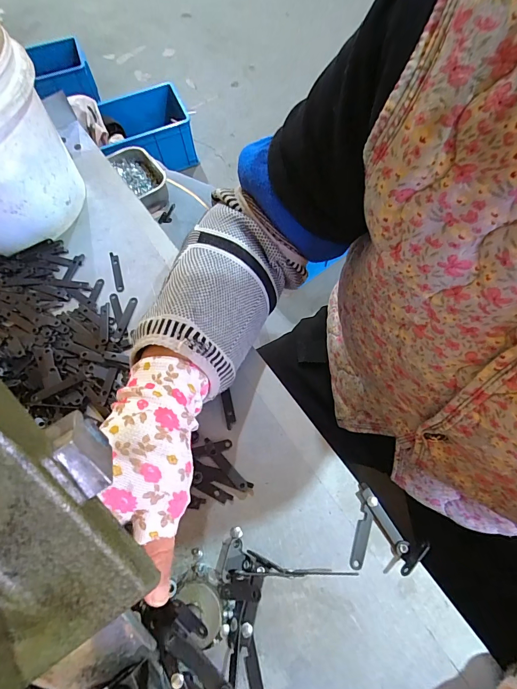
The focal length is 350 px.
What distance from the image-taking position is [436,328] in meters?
0.232

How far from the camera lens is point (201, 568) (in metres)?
0.266

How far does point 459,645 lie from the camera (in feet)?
0.786

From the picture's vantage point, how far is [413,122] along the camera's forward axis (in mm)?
179

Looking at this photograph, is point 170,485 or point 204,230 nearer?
point 170,485

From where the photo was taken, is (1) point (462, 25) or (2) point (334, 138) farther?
(2) point (334, 138)

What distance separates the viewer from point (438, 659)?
9.32 inches

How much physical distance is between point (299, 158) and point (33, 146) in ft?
0.900

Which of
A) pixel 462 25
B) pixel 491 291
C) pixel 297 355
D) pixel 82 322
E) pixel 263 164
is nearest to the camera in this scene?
pixel 462 25

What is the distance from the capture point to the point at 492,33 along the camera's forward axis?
0.502ft

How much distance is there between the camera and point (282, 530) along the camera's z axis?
27.4 centimetres

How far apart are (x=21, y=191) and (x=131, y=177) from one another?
1.625 ft

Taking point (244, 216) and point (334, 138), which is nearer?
point (334, 138)

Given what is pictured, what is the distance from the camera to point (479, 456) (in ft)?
0.850

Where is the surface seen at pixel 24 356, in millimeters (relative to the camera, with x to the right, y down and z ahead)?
(-228, 12, 342)

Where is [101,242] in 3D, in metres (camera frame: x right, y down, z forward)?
(-0.184, -0.119, 0.411)

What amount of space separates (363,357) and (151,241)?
0.884 feet

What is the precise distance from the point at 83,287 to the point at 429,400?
1.174ft

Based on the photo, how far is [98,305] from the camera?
1.215ft

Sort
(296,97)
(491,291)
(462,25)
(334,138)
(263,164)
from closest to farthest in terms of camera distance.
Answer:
(462,25), (491,291), (334,138), (263,164), (296,97)

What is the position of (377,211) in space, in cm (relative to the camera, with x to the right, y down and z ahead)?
(7.2, -8.1, 21.3)

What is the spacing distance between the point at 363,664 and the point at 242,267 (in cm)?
29.8

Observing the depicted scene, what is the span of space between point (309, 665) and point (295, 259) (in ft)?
1.006
